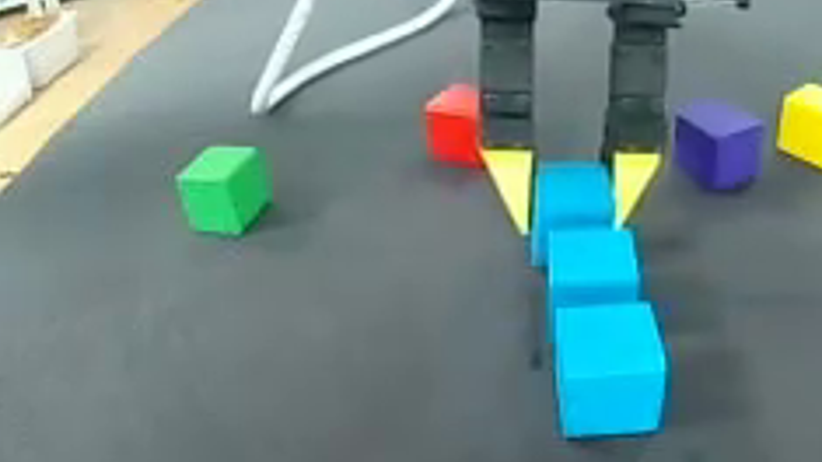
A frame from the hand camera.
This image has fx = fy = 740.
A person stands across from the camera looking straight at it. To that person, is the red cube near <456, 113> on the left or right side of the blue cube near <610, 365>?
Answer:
right
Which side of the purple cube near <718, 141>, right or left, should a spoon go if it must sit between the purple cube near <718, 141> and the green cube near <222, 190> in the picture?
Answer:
left
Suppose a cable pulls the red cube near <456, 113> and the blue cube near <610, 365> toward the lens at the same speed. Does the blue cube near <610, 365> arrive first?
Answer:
yes
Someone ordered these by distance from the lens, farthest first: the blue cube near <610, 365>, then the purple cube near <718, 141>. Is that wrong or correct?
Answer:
wrong
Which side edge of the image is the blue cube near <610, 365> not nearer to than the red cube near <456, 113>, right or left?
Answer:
left
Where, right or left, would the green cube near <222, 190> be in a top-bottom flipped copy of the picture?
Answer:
left
